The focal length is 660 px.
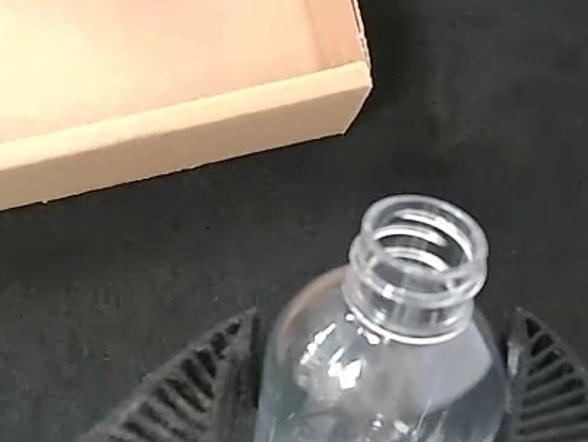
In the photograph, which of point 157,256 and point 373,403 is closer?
point 373,403

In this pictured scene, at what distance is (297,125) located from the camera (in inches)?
8.02

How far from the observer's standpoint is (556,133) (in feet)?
0.768

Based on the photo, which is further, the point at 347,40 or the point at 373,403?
the point at 347,40

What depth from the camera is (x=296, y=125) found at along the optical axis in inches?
8.02

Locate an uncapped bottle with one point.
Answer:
(381,417)

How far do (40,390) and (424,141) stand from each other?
0.496 ft

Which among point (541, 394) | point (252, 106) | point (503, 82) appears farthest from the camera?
point (503, 82)

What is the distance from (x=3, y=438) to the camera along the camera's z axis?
0.213 m

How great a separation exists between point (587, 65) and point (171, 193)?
0.154 meters

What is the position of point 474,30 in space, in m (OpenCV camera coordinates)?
(0.064, -0.068, 0.237)

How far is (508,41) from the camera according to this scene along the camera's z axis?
0.237 meters

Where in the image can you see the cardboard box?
(126, 147)

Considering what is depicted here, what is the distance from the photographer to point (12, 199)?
21.3 cm

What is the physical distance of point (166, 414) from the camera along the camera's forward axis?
4.06 inches

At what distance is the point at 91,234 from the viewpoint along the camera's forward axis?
0.729 ft

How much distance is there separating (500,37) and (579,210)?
6.8cm

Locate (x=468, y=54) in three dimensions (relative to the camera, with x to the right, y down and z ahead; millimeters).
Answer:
(62, -59, 235)

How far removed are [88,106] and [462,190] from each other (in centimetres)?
12.9
